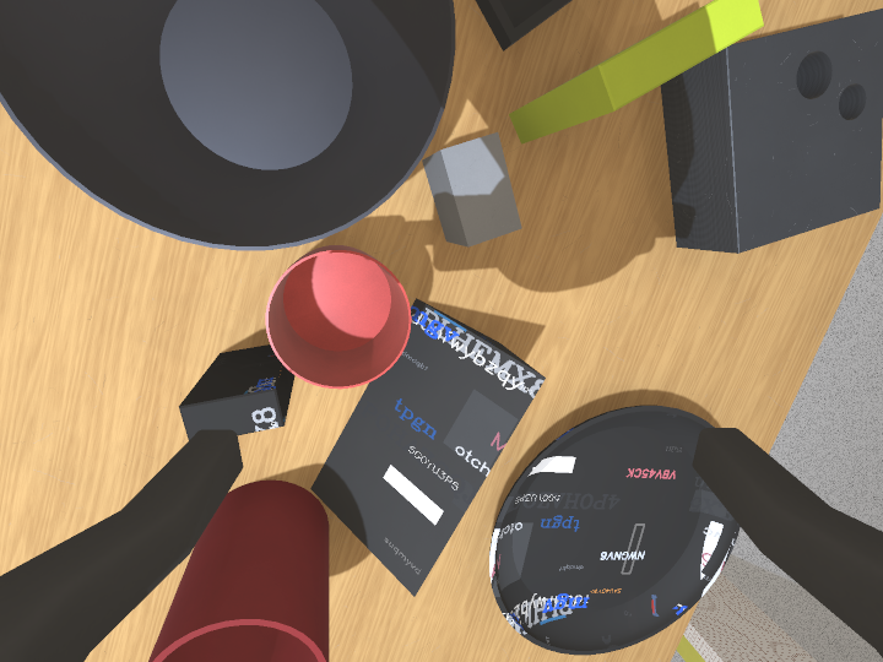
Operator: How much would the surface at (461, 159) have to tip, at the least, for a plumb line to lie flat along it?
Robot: 90°
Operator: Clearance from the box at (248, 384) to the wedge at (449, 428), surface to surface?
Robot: 4.3 cm
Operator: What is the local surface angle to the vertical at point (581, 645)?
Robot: 34°
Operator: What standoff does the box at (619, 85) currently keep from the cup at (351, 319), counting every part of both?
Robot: 10.9 cm
